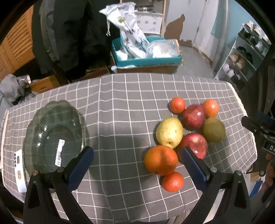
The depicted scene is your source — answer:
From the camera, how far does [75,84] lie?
0.974ft

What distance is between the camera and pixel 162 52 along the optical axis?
0.477 metres

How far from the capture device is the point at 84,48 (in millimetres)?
460

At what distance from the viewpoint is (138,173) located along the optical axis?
200 millimetres

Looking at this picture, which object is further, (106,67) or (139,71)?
(106,67)

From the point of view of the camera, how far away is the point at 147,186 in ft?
0.611

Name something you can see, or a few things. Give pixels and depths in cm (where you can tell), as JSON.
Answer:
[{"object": "yellow pear", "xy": [169, 131], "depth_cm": 19.7}, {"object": "red apple", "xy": [195, 146], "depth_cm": 18.3}, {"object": "empty glass plate", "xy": [53, 134]}, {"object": "grey checked cloth", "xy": [120, 103], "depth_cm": 27.3}]

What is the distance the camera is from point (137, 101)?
0.952ft

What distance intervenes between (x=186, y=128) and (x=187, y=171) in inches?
4.70

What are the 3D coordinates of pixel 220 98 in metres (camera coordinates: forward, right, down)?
(0.337, 0.351, -0.076)

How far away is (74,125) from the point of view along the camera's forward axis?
0.757 feet

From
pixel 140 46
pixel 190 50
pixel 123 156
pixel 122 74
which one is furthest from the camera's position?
pixel 190 50

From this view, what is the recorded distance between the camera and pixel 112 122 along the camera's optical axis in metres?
0.242

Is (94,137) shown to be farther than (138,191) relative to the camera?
Yes

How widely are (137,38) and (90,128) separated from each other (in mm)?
466

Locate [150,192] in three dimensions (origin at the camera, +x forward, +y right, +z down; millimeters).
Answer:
(179, 28, 160)

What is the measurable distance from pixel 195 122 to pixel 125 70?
1.238ft

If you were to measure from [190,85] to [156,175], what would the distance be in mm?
316
